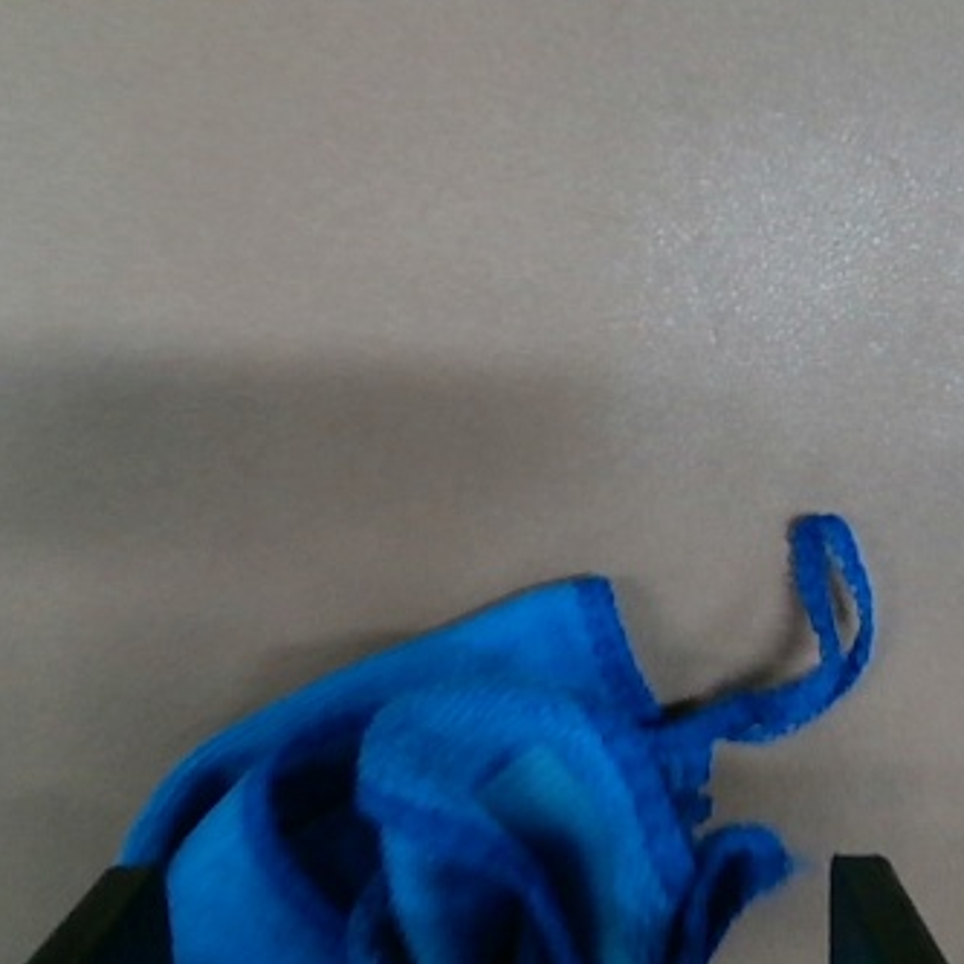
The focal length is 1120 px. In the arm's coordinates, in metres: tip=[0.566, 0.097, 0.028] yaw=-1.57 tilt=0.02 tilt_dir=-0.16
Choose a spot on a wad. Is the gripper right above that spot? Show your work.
Wad: at (455, 936)
Where the gripper would land: (500, 881)
Offset right in the image ≈ -0.005 m
Offset up in the image ≈ -0.001 m
Image right, in the arm's axes = (cos(yaw), sin(yaw)) = (cos(-1.57), sin(-1.57)) = (0.001, -1.000)
Image up, in the arm's axes = (-sin(yaw), cos(yaw)) = (1.000, 0.001)
Move = offset right × image right + offset up × image up = -0.005 × (0.001, -1.000) + (-0.001) × (1.000, 0.001) = (-0.001, 0.005) m
New position = tip + move = (0.566, 0.097) + (-0.001, 0.005) = (0.565, 0.102) m
Length of the move = √((-0.001)² + 0.005²) = 0.005 m
Lined up (within 0.02 m)? 0.005 < 0.02, so yes
